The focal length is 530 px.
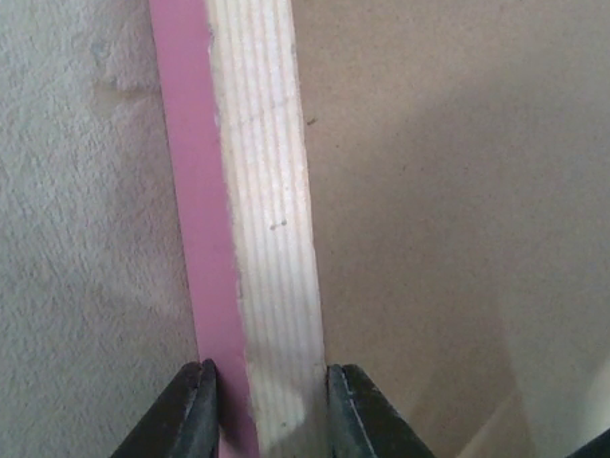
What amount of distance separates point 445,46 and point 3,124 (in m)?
0.100

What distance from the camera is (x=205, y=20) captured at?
0.073 metres

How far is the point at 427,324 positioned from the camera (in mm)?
136

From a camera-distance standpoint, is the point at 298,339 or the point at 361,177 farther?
the point at 361,177

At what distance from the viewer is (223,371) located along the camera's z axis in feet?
0.291

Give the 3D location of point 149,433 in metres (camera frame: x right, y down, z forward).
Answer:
(-0.020, 0.026, 0.065)

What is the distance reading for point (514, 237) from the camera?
0.507ft

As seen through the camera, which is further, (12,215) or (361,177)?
(361,177)

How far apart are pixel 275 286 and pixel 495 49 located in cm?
9.7

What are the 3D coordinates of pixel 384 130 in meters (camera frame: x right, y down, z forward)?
(0.018, -0.022, 0.119)

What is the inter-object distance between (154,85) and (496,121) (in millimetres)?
96

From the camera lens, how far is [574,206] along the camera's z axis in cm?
17.2

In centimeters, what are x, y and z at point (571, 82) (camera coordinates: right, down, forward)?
(8.1, -4.5, 16.3)

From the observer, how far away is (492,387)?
15.7 cm

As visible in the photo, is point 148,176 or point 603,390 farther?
point 603,390

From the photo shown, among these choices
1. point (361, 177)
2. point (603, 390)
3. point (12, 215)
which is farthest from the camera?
point (603, 390)

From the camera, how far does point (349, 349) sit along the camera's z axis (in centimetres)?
12.1

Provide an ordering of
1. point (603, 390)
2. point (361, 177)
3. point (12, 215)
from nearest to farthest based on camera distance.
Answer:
point (12, 215) < point (361, 177) < point (603, 390)

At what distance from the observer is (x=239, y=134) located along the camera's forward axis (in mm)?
77

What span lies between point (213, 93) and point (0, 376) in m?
0.055

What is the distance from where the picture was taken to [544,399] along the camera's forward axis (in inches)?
6.92

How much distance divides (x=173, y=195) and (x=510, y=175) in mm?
100

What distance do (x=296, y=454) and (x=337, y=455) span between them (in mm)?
25
